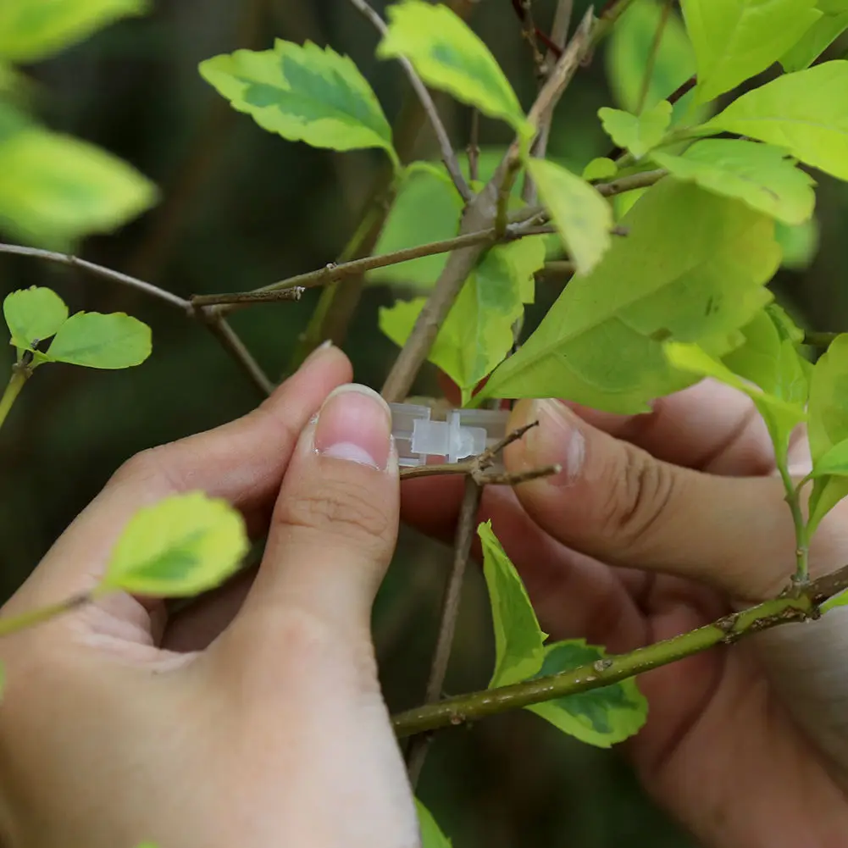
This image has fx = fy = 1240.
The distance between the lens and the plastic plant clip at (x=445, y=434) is 25.6 cm.
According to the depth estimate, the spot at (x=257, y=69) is 22.9 cm from the camera.
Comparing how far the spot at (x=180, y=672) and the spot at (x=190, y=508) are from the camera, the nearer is the spot at (x=190, y=508).
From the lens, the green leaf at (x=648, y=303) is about 20.1 cm away.
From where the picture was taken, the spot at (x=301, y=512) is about 22.9 cm away.
